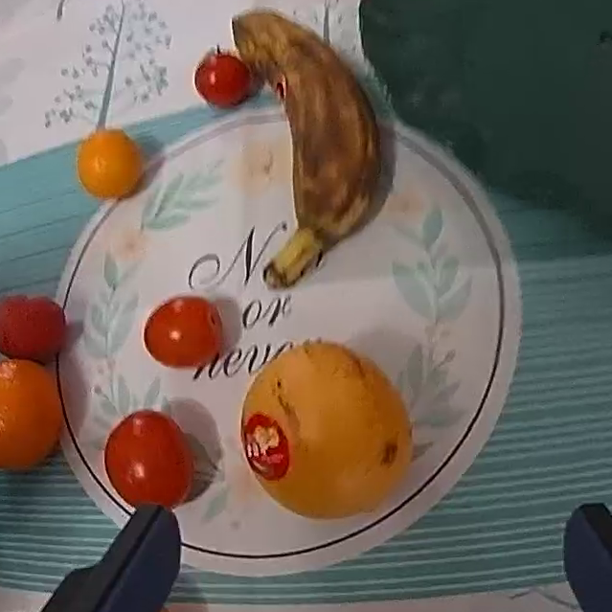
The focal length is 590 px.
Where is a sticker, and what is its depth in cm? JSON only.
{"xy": [266, 448], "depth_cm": 16.3}
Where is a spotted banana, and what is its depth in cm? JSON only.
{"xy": [324, 123], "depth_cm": 21.5}
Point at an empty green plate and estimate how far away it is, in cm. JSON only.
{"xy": [600, 75], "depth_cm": 23.5}
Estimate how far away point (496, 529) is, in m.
0.192
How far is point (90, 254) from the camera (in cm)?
25.0
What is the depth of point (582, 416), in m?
0.200
